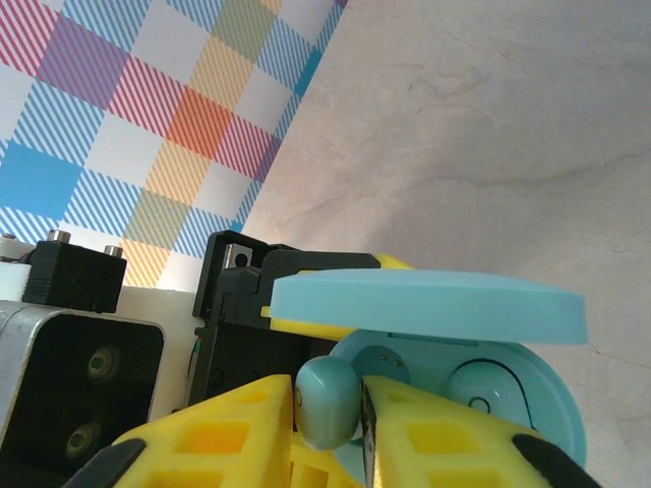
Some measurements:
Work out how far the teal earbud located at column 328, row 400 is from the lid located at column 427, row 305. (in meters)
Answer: 0.036m
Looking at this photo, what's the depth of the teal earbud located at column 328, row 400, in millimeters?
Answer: 82mm
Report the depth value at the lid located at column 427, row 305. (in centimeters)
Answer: 5.9cm
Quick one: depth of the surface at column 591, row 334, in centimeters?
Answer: 30.9cm
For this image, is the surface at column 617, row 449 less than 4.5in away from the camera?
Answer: no
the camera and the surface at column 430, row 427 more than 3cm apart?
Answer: yes
